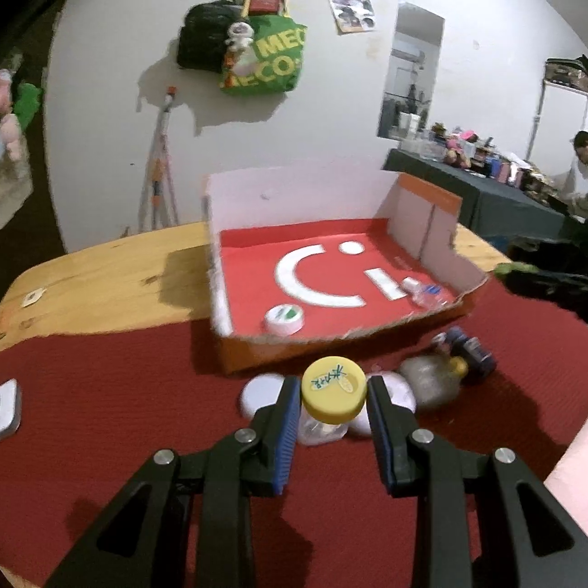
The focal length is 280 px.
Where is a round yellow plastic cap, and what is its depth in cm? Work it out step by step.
Location: (334, 382)
Opposite edges: (334, 356), (334, 424)
Span in pixels = 424 - 356 = 68 px
Actual span: about 3.1 cm
Depth = focal length * actual span / span in pixels = 280 * 3.1 / 68 = 12.8 cm
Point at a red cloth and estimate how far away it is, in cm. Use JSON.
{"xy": [105, 400], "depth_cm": 16.5}
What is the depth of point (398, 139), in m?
1.274
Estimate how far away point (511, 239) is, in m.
1.029
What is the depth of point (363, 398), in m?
0.115
